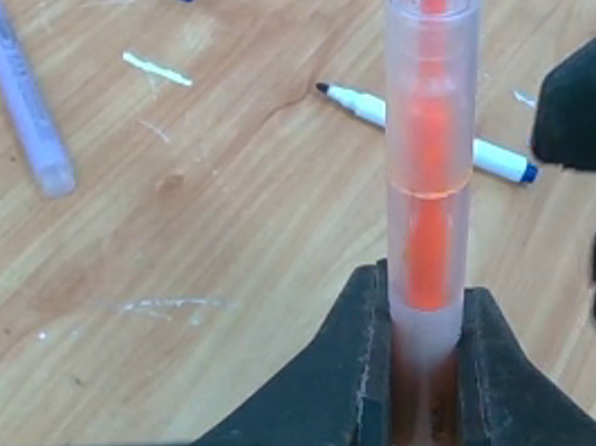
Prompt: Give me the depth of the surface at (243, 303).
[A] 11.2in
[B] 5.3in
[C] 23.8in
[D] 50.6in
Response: [A] 11.2in

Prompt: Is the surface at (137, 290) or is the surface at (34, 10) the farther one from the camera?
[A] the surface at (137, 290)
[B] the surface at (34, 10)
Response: [B] the surface at (34, 10)

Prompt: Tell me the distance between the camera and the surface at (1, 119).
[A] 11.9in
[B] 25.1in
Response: [A] 11.9in

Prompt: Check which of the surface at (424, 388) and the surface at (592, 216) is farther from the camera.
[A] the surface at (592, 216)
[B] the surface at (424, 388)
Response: [A] the surface at (592, 216)

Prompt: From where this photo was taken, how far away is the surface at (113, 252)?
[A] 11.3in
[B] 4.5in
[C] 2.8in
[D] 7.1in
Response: [A] 11.3in

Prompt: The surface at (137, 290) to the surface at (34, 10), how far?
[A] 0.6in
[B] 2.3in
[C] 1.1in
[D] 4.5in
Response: [D] 4.5in

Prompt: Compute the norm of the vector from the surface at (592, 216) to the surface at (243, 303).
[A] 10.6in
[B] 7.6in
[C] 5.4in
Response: [C] 5.4in

